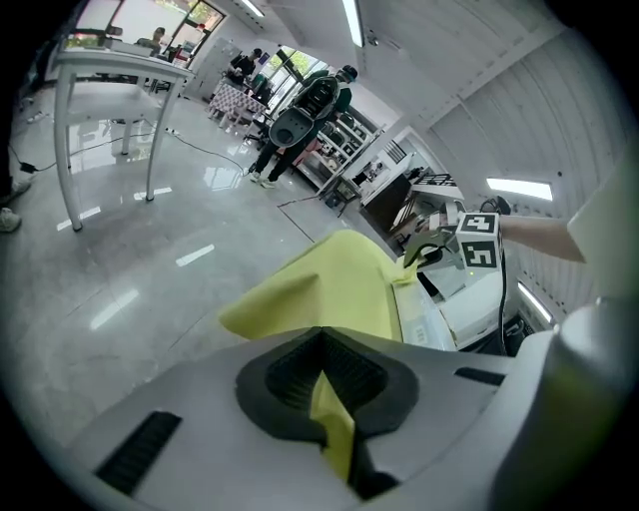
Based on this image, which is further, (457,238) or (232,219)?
(232,219)

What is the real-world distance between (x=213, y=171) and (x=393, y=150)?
317.34 inches

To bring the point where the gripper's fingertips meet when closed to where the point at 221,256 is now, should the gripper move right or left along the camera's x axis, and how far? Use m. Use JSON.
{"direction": "left", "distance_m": 0.609}

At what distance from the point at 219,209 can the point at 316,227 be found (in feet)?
4.142

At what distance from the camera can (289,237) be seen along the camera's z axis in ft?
4.855

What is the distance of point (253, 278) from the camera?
3.003 ft

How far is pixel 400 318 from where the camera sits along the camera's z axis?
23.5cm

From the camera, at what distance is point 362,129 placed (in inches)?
96.37

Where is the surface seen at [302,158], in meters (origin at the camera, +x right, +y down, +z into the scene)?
(-0.299, -1.751, 2.449)

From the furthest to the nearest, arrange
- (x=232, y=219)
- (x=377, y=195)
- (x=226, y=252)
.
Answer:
(x=377, y=195) → (x=232, y=219) → (x=226, y=252)

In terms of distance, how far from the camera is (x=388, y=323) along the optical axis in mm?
214

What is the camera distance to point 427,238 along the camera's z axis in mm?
252

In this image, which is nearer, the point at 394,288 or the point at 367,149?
the point at 394,288

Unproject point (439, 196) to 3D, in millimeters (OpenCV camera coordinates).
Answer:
(4069, -1986, 4098)

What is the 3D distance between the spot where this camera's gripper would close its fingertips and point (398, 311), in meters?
0.209

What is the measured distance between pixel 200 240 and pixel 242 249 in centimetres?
28.5

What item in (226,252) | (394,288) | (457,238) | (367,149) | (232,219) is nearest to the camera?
(457,238)

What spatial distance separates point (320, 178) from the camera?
3483 mm

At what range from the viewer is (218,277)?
0.754 meters

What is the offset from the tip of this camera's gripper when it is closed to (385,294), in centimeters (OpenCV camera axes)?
(12.1, 2.3, 16.1)

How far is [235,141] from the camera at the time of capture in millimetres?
2049

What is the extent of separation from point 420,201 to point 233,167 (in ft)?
23.810

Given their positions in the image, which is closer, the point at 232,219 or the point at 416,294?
the point at 416,294

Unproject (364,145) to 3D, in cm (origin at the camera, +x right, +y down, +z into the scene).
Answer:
(89.9, -214.1, 249.7)

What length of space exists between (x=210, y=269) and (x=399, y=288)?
2.966 ft

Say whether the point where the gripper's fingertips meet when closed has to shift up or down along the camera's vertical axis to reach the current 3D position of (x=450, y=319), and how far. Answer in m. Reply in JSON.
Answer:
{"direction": "down", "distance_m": 1.558}

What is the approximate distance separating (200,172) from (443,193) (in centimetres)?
579.5
